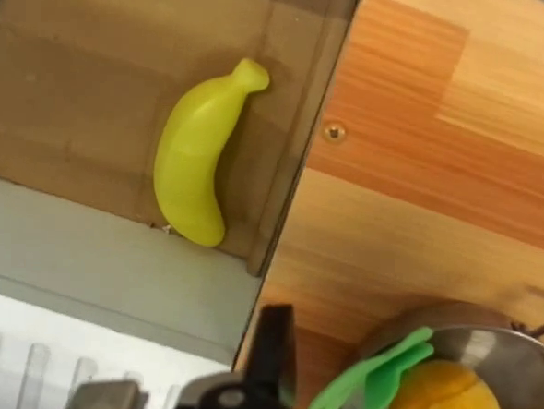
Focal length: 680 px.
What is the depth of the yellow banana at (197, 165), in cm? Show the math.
Physical size: about 8.3 cm
Opposite edges: (178, 234), (224, 74)
Size in pixels = sqrt((224 - 178)^2 + (234 - 74)^2) = 166 px
Distance from the camera = focal length * physical size / size in pixels = 680 * 8.3 / 166 = 34.0 cm
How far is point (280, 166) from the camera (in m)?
0.348
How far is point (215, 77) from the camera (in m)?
0.345
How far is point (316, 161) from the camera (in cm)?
24.4
